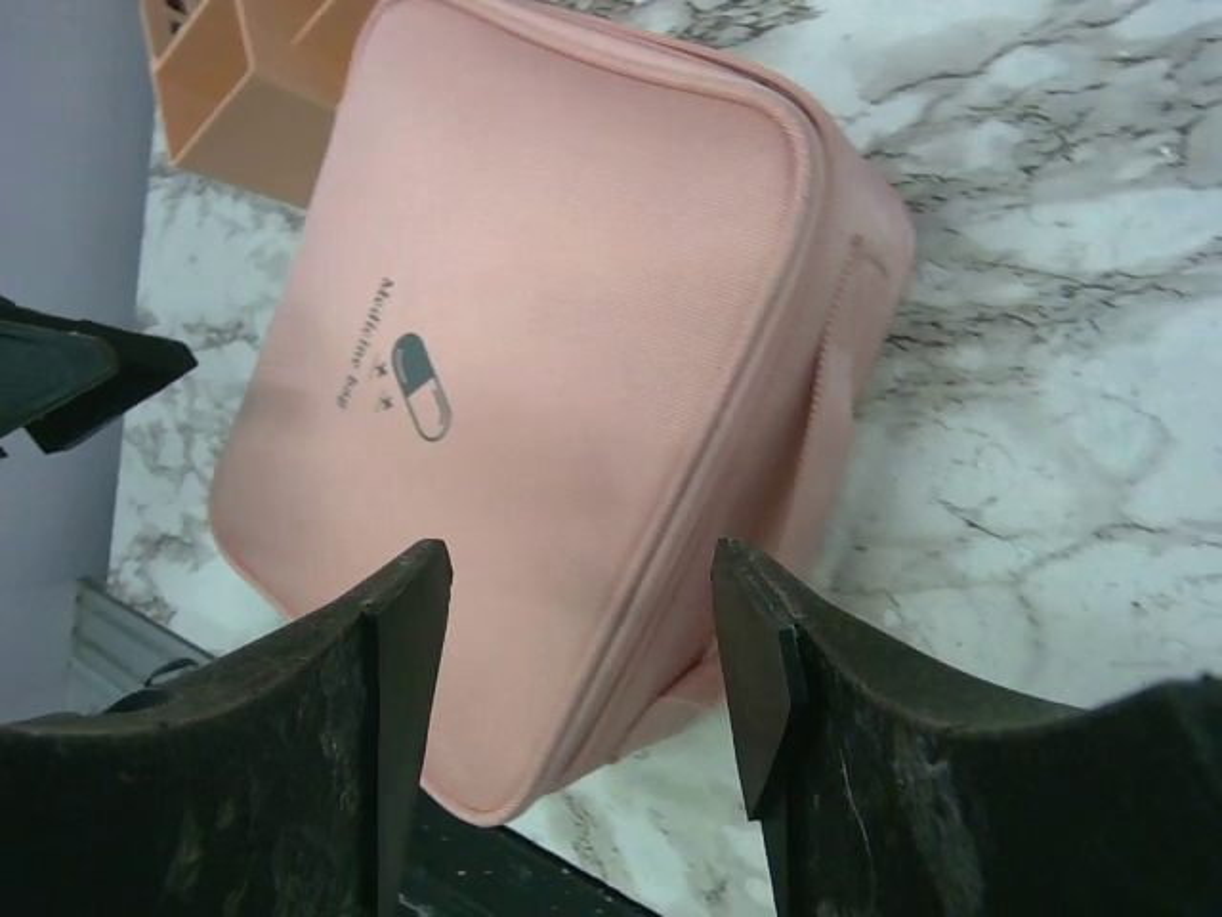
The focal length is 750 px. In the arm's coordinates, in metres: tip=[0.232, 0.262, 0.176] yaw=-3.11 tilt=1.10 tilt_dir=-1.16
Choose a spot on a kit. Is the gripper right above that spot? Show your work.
Kit: at (554, 308)
Where the gripper would land: (809, 543)
Error right in the image ≈ -0.049 m
Error up in the image ≈ 0.072 m
Image right, in the arm's axes = (cos(yaw), sin(yaw)) = (cos(-3.11), sin(-3.11)) = (-1.000, -0.032)
Image up, in the arm's axes = (-sin(yaw), cos(yaw)) = (0.032, -1.000)
Move = error right · image right + error up · image up = -0.049 · (-1.000, -0.032) + 0.072 · (0.032, -1.000) = (0.051, -0.070) m
Target = tip + move = (0.232, 0.262) + (0.051, -0.070) = (0.283, 0.192) m
Distance to move = √(0.051² + (-0.070)²) = 0.087 m
Lined up (within 0.02 m)? 0.087 ≥ 0.02, so no
